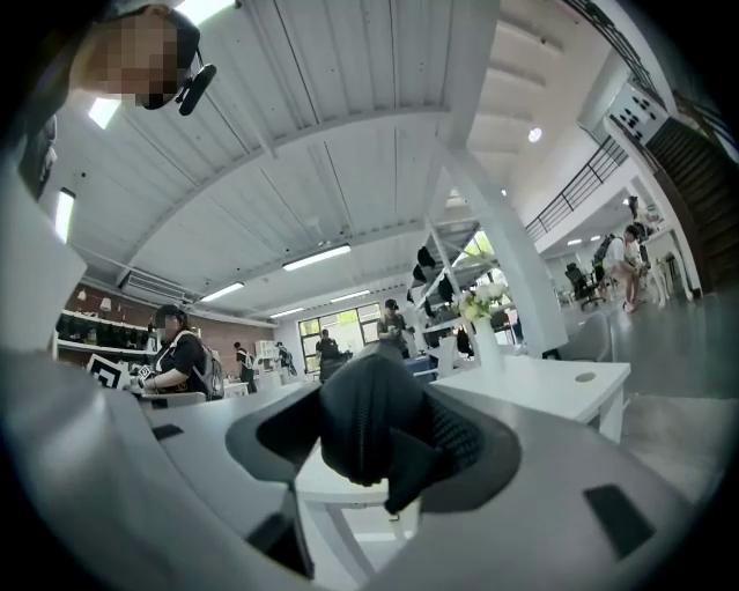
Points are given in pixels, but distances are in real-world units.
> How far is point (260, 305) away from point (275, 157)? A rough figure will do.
Around 4.5 m
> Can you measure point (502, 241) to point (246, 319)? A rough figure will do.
Around 6.0 m
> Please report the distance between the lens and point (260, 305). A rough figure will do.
Around 4.8 m
